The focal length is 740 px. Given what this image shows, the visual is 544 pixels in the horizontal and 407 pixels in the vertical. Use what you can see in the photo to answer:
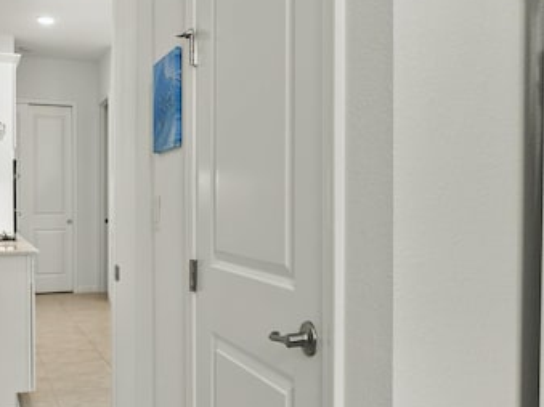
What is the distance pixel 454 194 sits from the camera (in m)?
1.09

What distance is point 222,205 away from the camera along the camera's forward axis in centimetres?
176

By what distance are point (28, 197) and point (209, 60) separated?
7770 mm

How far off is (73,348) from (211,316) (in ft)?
14.1

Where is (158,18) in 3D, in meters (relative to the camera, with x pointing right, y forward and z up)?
(-0.37, 2.39, 0.60)

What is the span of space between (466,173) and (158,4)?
157 centimetres

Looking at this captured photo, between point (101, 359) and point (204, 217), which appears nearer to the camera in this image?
point (204, 217)

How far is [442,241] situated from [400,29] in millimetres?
310

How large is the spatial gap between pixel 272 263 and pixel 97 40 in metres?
7.27

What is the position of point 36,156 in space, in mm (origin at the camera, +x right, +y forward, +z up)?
(-2857, 9037, 572)

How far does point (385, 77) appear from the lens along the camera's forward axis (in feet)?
3.42

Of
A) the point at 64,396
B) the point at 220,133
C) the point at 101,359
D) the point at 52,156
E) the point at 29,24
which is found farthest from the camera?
the point at 52,156

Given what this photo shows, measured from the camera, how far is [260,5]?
4.90 feet

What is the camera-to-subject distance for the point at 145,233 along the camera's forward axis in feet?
8.17

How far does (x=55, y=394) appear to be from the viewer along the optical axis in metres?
4.45

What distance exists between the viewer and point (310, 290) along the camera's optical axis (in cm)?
130

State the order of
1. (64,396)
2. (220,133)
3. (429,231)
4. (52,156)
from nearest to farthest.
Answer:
(429,231), (220,133), (64,396), (52,156)

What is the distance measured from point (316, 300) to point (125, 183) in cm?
138

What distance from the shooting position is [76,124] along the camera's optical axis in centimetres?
916

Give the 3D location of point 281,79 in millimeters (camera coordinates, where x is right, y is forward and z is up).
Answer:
(19, 1398, 235)

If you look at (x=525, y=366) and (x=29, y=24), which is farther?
(x=29, y=24)

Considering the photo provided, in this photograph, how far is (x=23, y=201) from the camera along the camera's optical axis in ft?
29.6

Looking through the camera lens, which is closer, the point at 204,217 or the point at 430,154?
the point at 430,154
